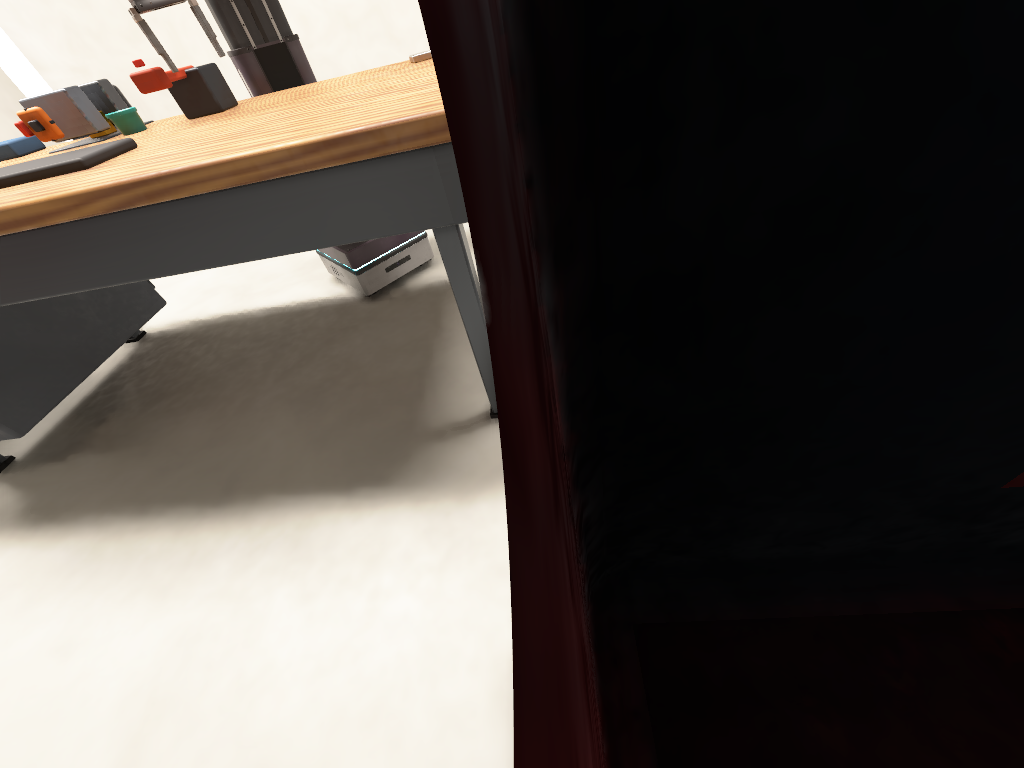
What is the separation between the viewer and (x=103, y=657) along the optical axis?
0.888 m

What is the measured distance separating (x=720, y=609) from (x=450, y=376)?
3.393ft

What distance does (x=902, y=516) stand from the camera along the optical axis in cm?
37.1

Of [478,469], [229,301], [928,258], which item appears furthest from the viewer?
[229,301]

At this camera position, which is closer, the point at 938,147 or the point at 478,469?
the point at 938,147

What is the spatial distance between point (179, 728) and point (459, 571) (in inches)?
23.71

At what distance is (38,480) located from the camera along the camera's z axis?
134.7 cm

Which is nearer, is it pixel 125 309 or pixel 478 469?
pixel 478 469

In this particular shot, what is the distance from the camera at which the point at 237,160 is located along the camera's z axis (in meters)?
0.625

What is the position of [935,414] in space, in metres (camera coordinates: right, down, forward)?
(0.286, 0.021, 0.263)

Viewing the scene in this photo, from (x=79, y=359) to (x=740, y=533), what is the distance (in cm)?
212.8

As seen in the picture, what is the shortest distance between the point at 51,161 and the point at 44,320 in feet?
2.879

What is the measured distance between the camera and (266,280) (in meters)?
2.160

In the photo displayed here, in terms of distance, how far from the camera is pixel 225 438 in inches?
52.16

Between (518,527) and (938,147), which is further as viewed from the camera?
(938,147)

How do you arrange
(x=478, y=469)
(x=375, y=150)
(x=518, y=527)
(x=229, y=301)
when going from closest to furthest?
(x=518, y=527) → (x=375, y=150) → (x=478, y=469) → (x=229, y=301)

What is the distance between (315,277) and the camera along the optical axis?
207.5 cm

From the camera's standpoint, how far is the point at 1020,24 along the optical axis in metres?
0.125

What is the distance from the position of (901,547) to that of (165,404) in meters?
2.089

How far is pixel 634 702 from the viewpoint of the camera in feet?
1.355

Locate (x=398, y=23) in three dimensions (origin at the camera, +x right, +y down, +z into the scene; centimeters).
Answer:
(-119.9, -380.7, 412.3)

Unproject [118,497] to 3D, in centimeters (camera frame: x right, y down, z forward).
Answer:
(-123.4, 35.6, 122.4)

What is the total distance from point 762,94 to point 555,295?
0.099 m
